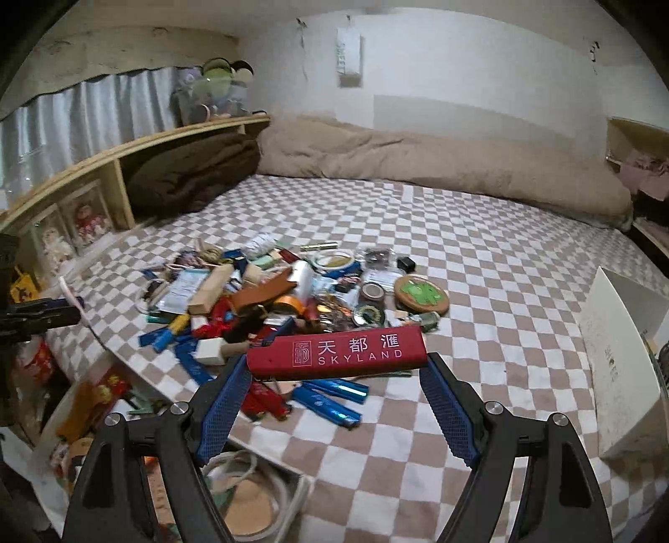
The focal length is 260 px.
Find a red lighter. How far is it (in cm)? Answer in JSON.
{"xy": [336, 353], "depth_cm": 10.7}
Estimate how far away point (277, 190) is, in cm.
94.3
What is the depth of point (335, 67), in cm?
99.7
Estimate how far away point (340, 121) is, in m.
1.116
